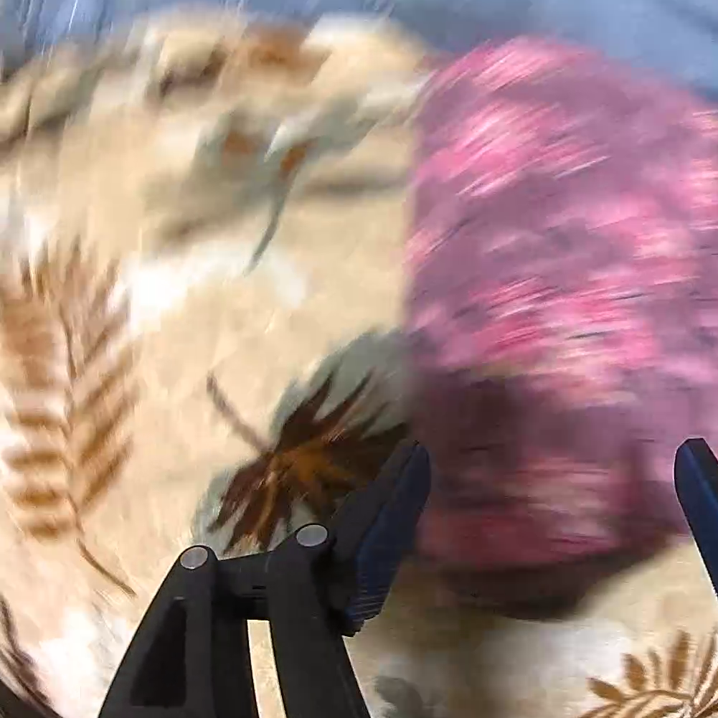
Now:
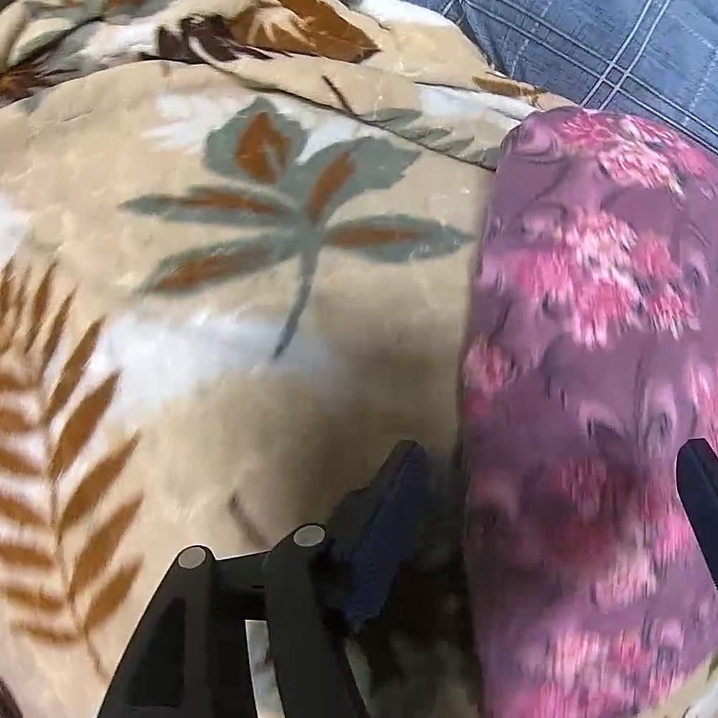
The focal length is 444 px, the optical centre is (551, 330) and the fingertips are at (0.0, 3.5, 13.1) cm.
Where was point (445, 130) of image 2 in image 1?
[388, 107]
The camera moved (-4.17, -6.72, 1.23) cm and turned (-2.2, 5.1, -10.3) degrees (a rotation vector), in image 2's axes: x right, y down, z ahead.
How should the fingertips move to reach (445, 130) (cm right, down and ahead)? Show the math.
Same point in image 1: (388, 107)
Lens distortion: too large to triangulate
Depth by eye ≈ 23.8 cm
Right of the camera ≈ -6.2 cm
Down from the camera ≈ -11.8 cm
From the fingertips = (right, down, depth) - fingertips = (-6.2, -11.8, 23.8) - (0.0, 3.5, 13.1) = (-6.2, -15.3, 10.7) cm
Between the fingers? no
